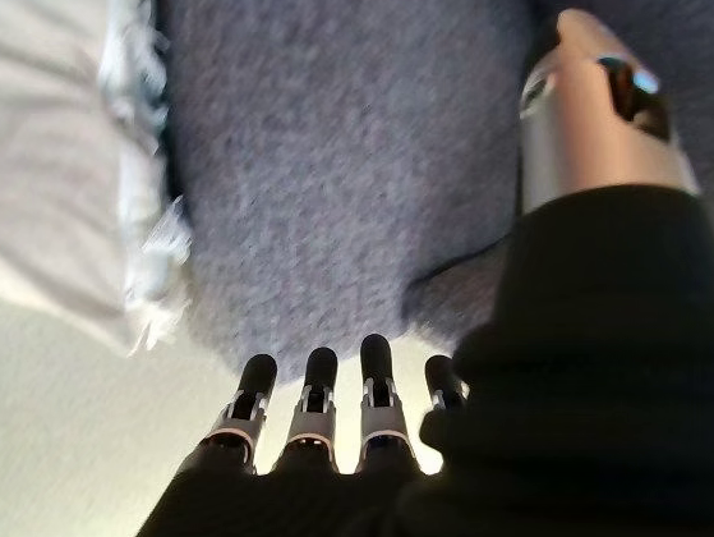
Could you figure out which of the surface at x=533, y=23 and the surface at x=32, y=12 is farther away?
surface at x=533, y=23
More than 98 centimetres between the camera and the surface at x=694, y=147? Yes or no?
No.
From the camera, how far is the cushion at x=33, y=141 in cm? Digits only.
23.4
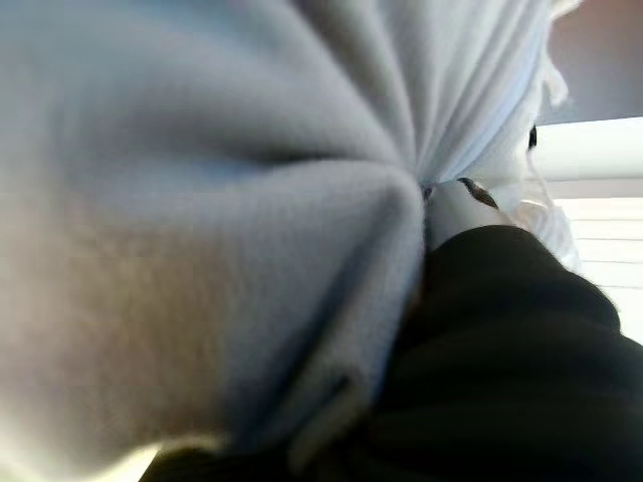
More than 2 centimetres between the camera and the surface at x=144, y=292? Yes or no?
Yes.
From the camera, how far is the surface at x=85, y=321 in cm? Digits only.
5.0
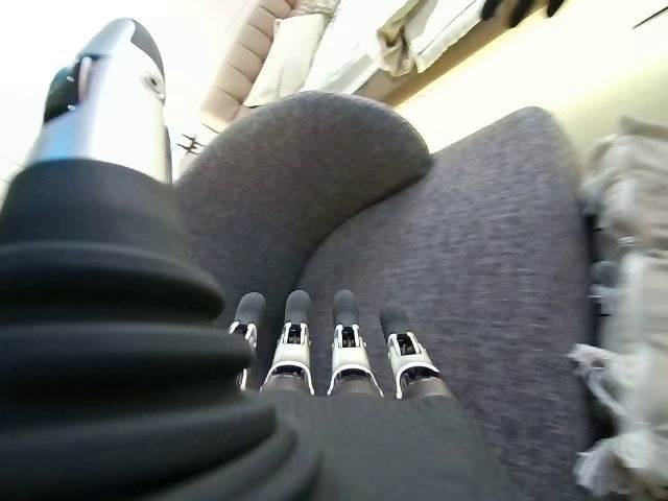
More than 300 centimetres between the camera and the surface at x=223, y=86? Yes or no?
No.
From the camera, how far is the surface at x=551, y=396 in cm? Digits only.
29.8
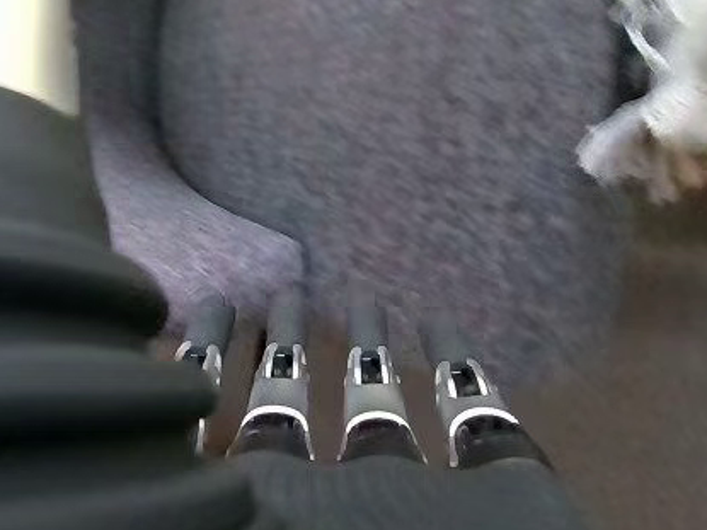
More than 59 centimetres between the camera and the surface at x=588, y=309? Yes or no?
No.
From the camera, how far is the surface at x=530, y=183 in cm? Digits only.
32.0
